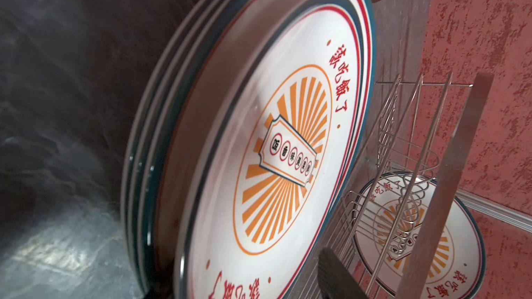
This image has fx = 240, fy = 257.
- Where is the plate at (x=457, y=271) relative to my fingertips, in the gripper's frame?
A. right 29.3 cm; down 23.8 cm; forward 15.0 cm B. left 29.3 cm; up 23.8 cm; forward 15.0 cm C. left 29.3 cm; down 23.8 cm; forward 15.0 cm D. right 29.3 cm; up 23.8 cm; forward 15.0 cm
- A. right 29.3 cm; down 23.8 cm; forward 15.0 cm
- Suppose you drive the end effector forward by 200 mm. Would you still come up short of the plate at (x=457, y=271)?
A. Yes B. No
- B. No
